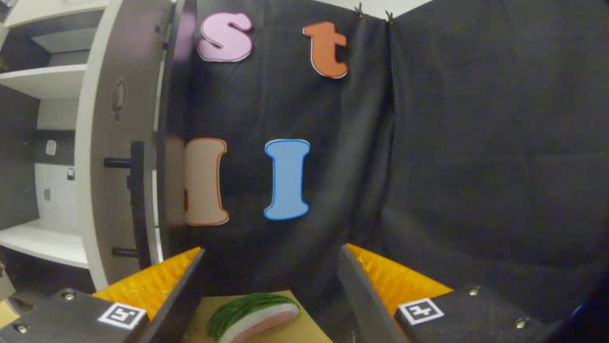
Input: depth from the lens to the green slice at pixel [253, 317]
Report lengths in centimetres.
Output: Around 62.4 cm.
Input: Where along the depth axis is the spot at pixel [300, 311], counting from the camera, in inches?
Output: About 31.9 in.
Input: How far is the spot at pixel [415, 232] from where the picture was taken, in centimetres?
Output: Roughly 88.2 cm from the viewpoint.
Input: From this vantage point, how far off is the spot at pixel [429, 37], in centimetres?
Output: Looks like 81.3 cm.
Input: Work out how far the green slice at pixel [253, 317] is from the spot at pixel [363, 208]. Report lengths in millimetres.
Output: They're about 616 mm apart.
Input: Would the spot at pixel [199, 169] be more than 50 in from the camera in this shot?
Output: no
